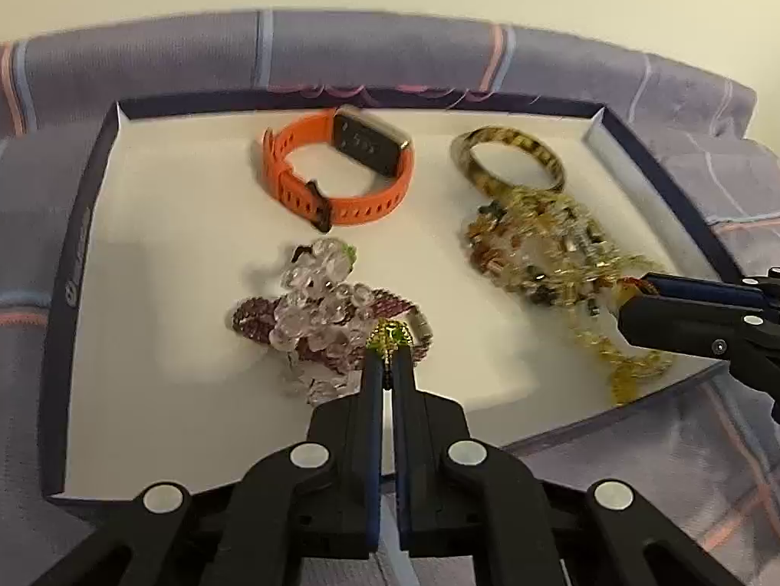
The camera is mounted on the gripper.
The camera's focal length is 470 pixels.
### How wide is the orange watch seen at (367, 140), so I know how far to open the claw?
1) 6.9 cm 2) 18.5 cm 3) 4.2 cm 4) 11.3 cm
1

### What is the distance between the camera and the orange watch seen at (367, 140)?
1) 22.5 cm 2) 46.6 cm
1

